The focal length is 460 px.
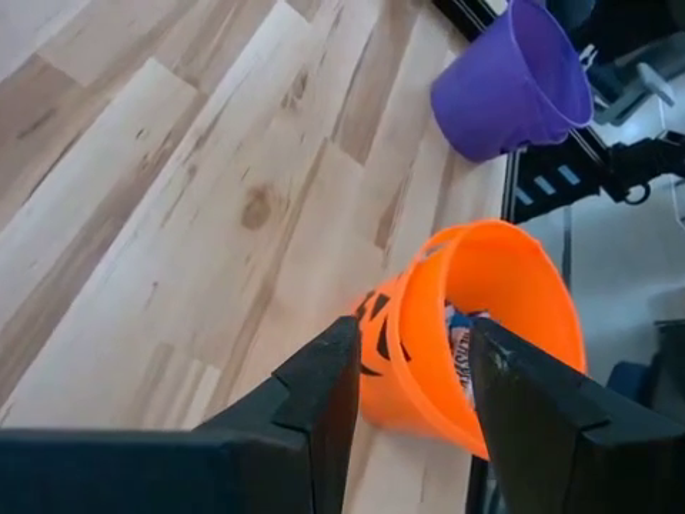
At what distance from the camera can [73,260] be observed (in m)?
0.254

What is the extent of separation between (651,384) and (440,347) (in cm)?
129.5

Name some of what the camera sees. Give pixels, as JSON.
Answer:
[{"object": "orange basket", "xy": [503, 314]}]

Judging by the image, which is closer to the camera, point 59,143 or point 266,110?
point 59,143

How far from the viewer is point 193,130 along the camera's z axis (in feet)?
1.047

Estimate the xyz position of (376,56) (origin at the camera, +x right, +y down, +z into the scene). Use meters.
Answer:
(0.035, -0.202, 0.466)

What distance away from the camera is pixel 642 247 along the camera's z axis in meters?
3.164

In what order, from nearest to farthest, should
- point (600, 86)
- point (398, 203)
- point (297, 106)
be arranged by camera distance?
point (297, 106)
point (398, 203)
point (600, 86)

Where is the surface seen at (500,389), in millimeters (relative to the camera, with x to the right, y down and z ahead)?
(29, 24, 83)

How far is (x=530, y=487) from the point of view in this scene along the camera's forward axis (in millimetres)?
72

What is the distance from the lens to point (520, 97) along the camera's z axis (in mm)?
416

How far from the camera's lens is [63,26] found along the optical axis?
28.9 centimetres

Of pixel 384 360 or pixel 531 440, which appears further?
pixel 384 360

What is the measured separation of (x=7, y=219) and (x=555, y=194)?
0.735 metres

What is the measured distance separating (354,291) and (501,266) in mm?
113

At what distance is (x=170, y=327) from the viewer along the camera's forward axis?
0.273 metres

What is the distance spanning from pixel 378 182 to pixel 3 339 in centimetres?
28.8

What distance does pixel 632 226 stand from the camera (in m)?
3.168
